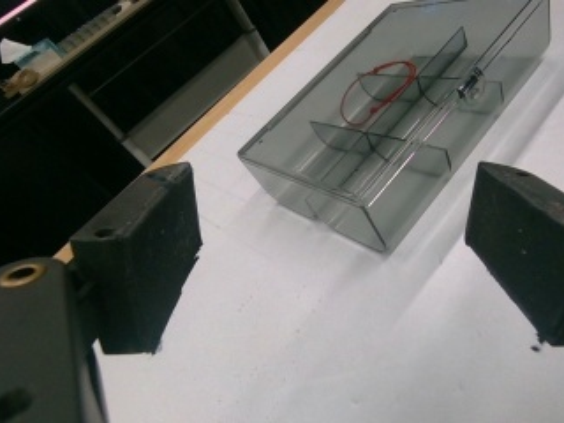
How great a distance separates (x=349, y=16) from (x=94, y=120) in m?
1.334

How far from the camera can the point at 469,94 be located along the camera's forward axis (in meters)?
0.193

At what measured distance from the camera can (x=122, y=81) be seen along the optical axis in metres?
1.543

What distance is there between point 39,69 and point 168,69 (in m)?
0.591

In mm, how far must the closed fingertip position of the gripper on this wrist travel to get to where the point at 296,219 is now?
160

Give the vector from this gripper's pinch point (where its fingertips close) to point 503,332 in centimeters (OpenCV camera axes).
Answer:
(7.8, 5.5, 4.5)

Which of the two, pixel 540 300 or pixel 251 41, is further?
pixel 251 41

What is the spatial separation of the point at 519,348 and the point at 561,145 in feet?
0.386

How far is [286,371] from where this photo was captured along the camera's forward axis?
0.633 feet

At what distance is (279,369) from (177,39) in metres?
1.674

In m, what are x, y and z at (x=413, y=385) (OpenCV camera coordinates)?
(0.056, 0.073, 0.157)

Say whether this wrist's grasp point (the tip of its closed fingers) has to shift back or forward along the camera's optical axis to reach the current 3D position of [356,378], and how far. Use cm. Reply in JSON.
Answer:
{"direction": "forward", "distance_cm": 6.5}

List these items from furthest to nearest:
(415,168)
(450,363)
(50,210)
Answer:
(50,210)
(415,168)
(450,363)

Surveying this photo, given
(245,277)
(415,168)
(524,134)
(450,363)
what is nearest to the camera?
(450,363)

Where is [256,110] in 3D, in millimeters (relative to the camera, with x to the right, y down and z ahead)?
(-27, -110, 420)

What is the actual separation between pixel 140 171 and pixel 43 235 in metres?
0.482

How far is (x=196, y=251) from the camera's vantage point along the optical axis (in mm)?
109

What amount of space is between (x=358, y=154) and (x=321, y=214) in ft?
0.172

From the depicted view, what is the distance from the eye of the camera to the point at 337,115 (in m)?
0.306

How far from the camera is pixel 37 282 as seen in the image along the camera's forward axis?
0.069 m

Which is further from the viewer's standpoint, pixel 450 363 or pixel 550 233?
pixel 450 363

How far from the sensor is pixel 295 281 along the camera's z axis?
229 mm

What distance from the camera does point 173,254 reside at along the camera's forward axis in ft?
0.310

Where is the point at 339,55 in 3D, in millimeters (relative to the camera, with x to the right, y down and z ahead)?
(45, -121, 294)

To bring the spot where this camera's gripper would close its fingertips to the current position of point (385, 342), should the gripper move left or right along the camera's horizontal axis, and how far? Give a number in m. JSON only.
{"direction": "right", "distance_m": 0.034}

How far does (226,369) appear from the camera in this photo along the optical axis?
0.213 metres

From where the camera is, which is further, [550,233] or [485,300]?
[485,300]
